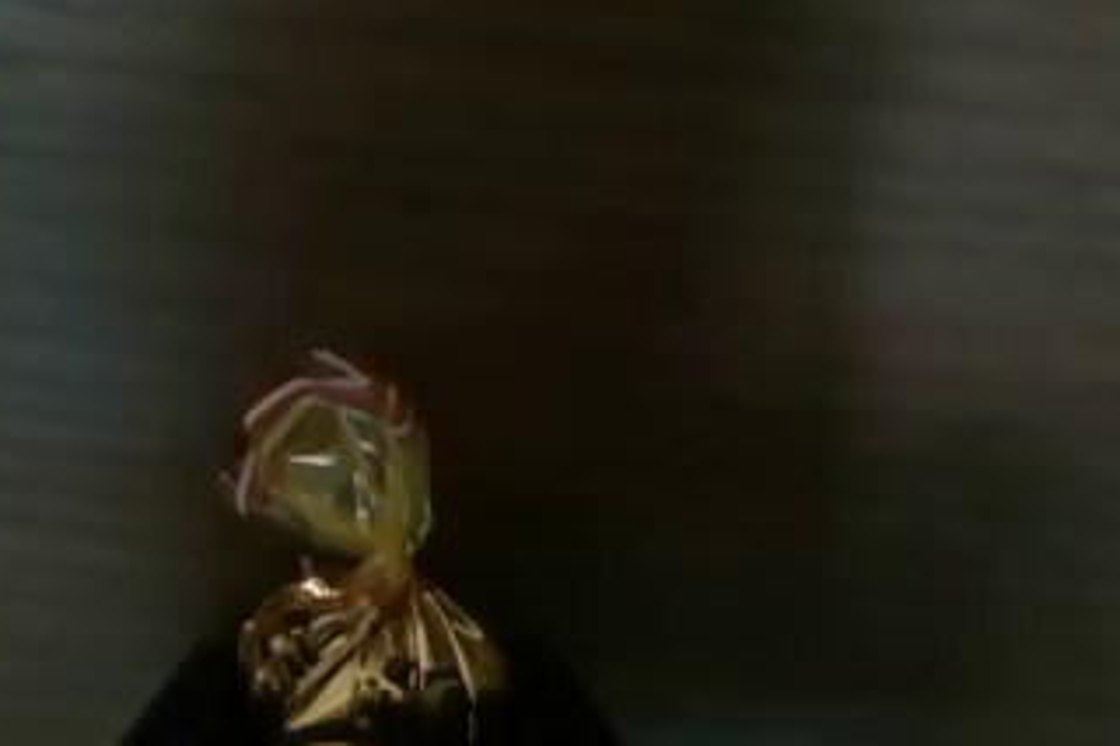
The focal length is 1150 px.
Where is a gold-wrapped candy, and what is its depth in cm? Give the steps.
Location: (376, 667)
Edges: (241, 640), (472, 625)
Apparent span = sqrt((472 - 241)^2 + (640 - 625)^2) = 231 px
Physical span: about 1.8 cm
Depth = focal length * physical span / apparent span = 1150 * 1.8 / 231 = 9.0 cm
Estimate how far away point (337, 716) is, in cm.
8.4
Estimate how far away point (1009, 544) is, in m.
0.093
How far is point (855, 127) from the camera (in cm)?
8.1
